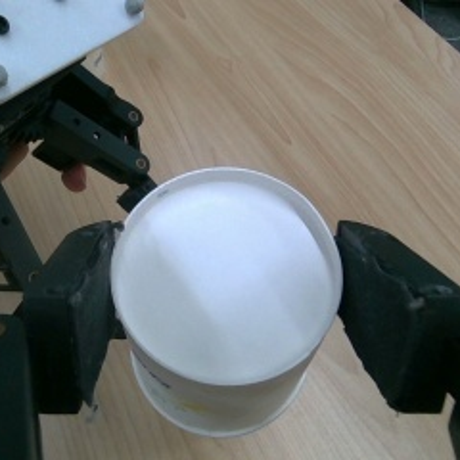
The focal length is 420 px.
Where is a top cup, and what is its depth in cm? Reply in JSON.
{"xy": [227, 278], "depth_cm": 9.0}
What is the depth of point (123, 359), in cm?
26.3
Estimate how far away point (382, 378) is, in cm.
7.9
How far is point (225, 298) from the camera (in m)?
0.088
